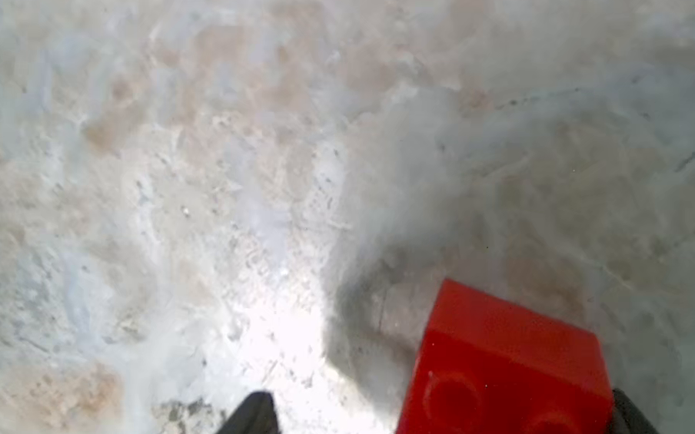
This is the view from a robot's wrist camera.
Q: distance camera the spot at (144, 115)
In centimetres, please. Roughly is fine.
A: ~12 centimetres.
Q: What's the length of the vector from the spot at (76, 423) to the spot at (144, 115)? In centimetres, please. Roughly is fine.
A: ~7 centimetres.
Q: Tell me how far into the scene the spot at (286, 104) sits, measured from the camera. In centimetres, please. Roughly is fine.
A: ~11 centimetres.
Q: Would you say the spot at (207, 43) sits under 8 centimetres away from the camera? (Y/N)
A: N.
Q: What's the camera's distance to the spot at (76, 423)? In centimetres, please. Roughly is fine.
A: ~14 centimetres.
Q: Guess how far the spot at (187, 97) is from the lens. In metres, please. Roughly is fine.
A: ~0.11 metres.
